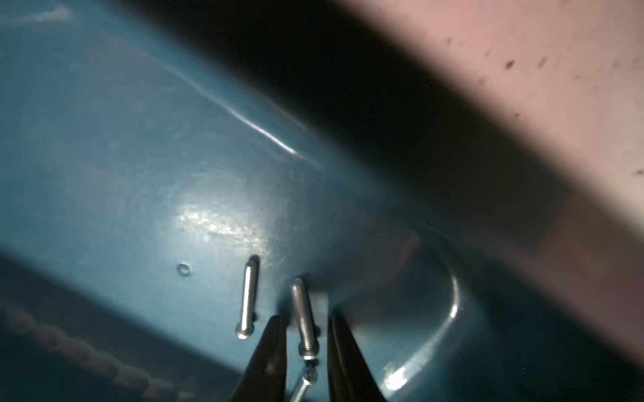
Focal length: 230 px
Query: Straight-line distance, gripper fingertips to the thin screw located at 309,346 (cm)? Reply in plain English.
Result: The Euclidean distance from the gripper fingertips to the thin screw located at 309,346 is 0.9 centimeters.
